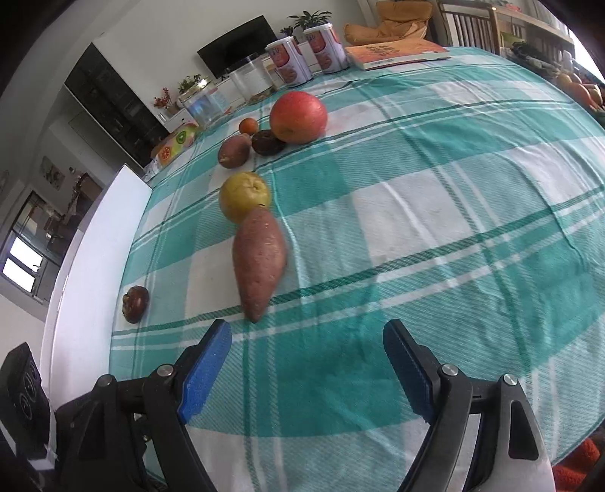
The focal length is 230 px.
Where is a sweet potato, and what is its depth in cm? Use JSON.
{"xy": [259, 245], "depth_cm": 15.6}
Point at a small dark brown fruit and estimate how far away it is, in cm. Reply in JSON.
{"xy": [135, 301], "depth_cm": 21.7}
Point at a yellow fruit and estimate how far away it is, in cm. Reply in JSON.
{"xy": [244, 192], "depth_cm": 18.6}
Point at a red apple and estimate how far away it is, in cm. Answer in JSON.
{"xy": [299, 117], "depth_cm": 21.5}
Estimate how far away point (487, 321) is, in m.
0.101
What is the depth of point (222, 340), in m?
0.105
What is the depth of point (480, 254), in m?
0.121
